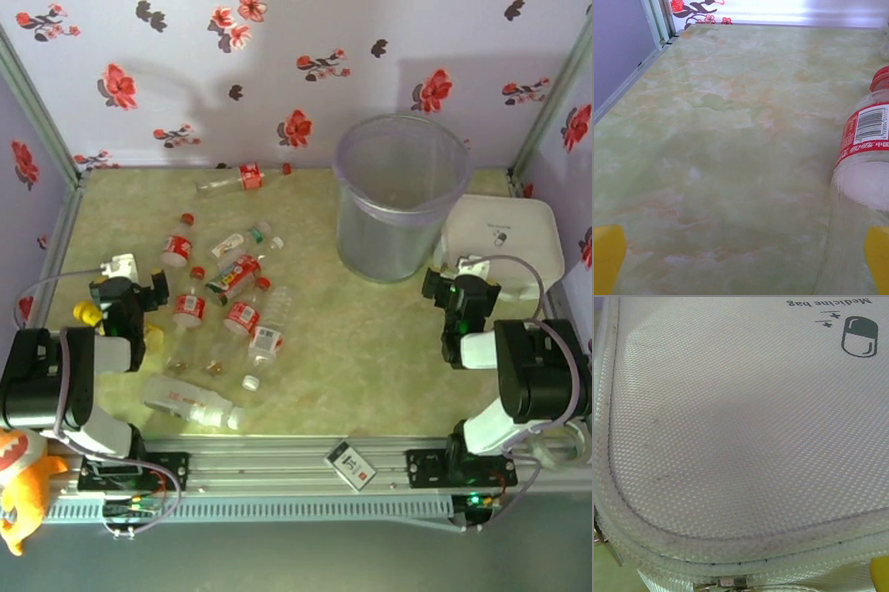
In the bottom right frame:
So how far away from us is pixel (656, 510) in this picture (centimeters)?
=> 7.5 centimeters, roughly.
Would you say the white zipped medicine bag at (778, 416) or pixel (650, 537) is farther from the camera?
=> The white zipped medicine bag at (778, 416).
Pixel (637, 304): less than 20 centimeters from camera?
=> yes
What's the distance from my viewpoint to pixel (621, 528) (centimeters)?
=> About 7.4 centimeters.
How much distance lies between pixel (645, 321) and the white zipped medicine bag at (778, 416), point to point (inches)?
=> About 3.5 inches, straight-line.
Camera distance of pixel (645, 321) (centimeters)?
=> Pixel (645, 321) sits about 14.1 centimeters away.
